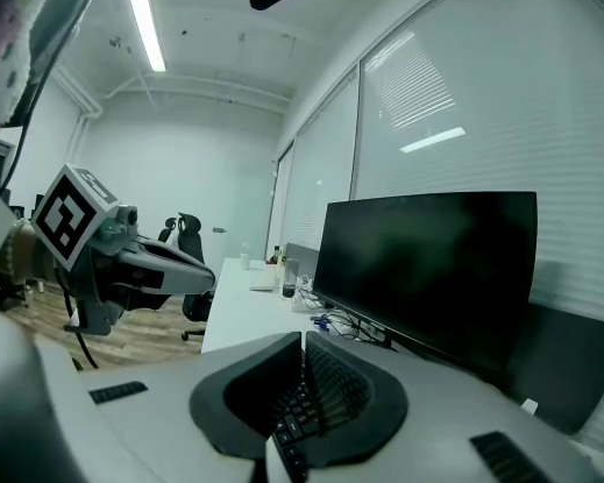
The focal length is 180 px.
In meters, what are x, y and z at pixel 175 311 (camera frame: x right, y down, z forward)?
(-1.591, 0.860, 1.838)

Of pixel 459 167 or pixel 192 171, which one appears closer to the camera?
pixel 459 167

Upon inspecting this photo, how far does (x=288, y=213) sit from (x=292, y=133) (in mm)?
1279

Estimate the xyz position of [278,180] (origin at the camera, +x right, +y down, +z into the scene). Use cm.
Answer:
(-41.5, -108.0, 304.4)

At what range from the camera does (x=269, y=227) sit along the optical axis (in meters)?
3.20

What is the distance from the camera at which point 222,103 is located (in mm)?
2725

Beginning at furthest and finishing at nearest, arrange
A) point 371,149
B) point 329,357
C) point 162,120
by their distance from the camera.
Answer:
point 162,120
point 371,149
point 329,357

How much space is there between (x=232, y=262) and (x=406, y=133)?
1671mm

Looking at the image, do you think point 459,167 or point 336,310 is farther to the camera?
point 336,310

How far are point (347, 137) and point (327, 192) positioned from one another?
0.40 m

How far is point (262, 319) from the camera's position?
24.12 inches

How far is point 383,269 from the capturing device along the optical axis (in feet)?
1.47

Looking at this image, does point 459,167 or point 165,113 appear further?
point 165,113

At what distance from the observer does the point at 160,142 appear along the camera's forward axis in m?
2.38

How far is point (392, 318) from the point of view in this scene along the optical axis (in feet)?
1.30

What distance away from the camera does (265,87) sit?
2.67 meters

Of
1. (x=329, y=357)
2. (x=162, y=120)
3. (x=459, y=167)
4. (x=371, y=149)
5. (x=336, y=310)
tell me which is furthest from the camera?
(x=162, y=120)

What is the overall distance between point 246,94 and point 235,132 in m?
0.79

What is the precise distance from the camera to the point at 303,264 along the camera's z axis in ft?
4.32

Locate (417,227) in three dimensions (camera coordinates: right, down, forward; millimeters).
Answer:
(283, -36, 386)

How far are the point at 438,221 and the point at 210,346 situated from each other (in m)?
0.65

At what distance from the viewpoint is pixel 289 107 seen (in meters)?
2.88

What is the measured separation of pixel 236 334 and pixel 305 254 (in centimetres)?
87.7
